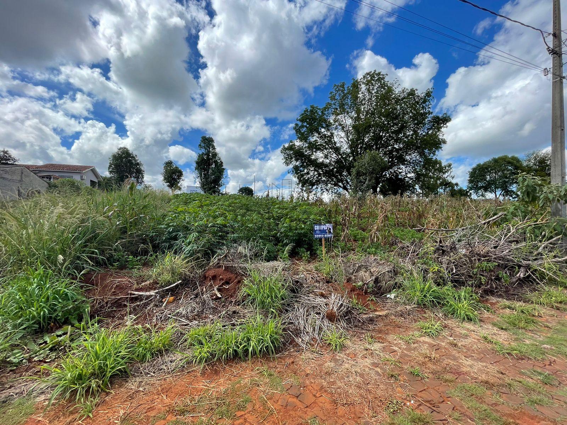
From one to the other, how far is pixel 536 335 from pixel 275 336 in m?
2.73

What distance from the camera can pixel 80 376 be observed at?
1599 mm

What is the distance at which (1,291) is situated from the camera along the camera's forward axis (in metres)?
2.33

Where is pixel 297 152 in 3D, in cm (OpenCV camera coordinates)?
(127, -536, 1975)

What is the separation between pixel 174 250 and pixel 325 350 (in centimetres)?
286

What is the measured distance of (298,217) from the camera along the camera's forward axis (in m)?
4.95

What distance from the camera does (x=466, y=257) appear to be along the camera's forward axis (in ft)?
11.4

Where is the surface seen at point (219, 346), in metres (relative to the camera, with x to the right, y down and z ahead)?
(-0.57, 1.18, 1.96)

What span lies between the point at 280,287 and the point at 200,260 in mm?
1396

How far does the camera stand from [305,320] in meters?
2.48

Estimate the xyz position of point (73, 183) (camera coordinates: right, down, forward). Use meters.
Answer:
(-5.54, -0.75, 5.87)

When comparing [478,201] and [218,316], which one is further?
[478,201]

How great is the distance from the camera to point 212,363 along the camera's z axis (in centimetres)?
190

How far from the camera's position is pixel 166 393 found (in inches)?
62.7

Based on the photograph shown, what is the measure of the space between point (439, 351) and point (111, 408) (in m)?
2.67

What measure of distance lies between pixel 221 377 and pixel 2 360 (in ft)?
5.88

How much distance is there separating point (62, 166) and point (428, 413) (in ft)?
150

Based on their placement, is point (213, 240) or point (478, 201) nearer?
point (213, 240)

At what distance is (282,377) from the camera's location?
177 cm

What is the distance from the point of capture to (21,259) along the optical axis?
276cm

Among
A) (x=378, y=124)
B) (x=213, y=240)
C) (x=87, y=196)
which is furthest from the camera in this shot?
(x=378, y=124)

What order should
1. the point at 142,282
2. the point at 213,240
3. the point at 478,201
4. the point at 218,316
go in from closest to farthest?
the point at 218,316 → the point at 142,282 → the point at 213,240 → the point at 478,201
